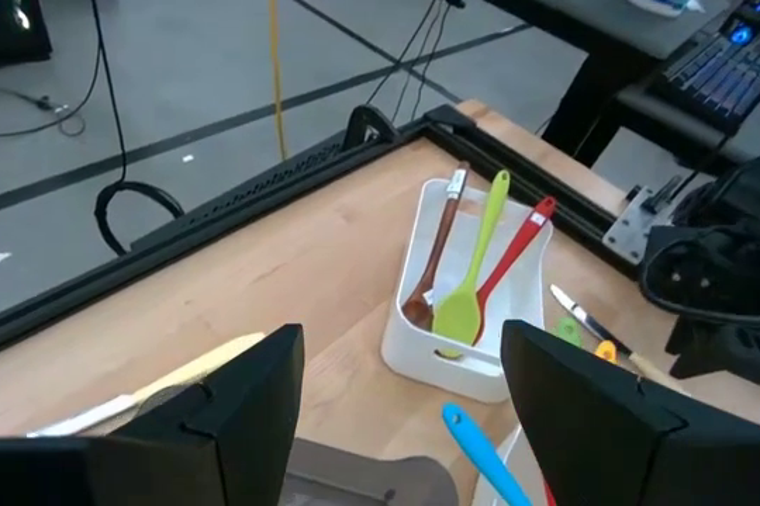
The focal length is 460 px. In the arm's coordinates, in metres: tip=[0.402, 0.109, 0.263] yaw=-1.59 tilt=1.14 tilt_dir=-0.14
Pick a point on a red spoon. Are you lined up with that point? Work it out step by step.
Red spoon: pixel (510, 256)
Where the gripper would land if it went straight down: below the image
Gap right in the image ≈ 0.190 m
Gap up in the image ≈ 0.249 m
Image right, in the arm's axes = (cos(yaw), sin(yaw)) = (cos(-1.59), sin(-1.59)) = (-0.019, -1.000)
Image up, in the arm's axes = (-sin(yaw), cos(yaw)) = (1.000, -0.019)
Move = gap right × image right + gap up × image up = 0.190 × (-0.019, -1.000) + 0.249 × (1.000, -0.019) = (0.245, -0.195) m
Goal = tip + move = (0.402, 0.109) + (0.245, -0.195) = (0.647, -0.086) m
Length of the move = √(0.245² + (-0.195)²) = 0.313 m
Lined up (within 0.02 m)? 0.313 ≥ 0.02, so no
